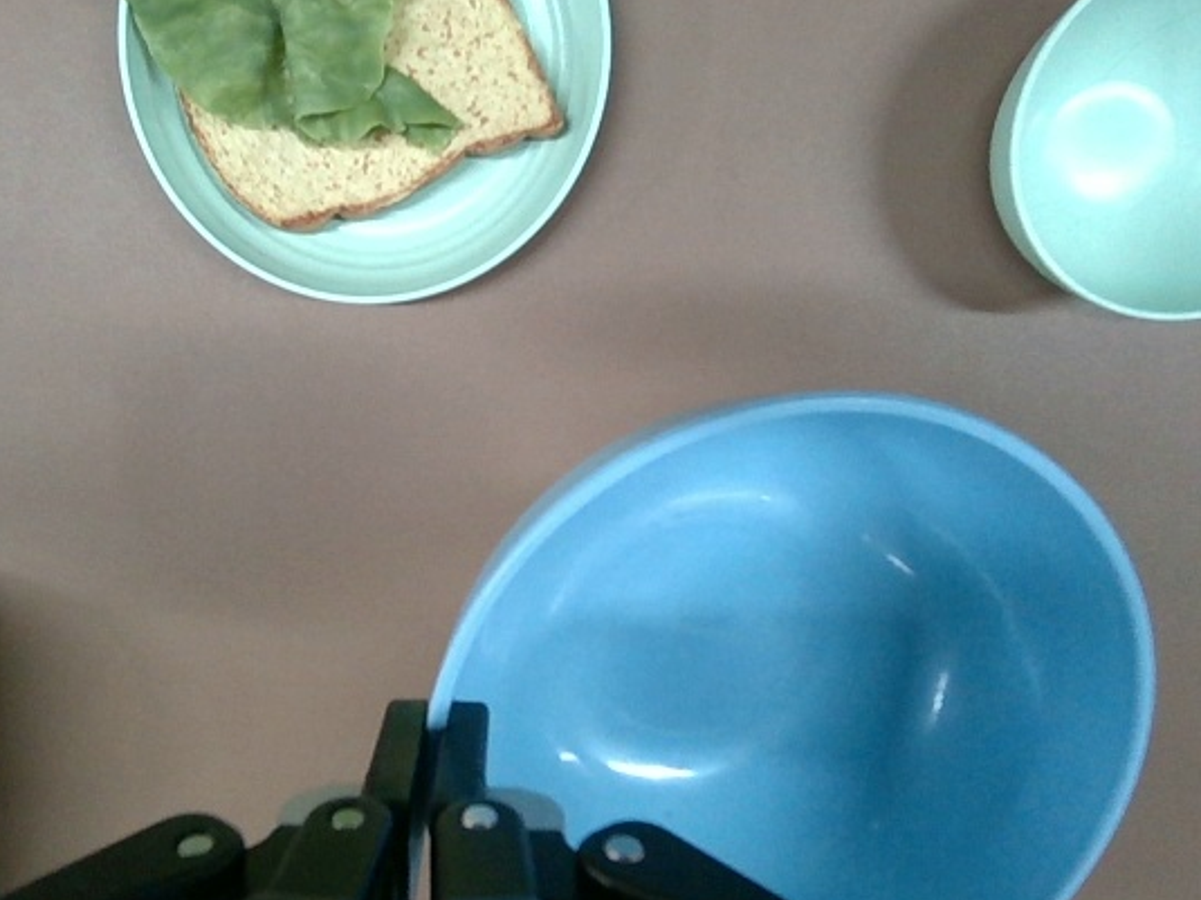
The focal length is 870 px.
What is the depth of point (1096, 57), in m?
0.348
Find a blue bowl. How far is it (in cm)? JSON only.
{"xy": [829, 636], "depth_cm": 19.9}
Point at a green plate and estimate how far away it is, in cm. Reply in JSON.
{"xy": [429, 243], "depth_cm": 38.1}
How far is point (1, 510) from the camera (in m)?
0.426
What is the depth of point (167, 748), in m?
0.452
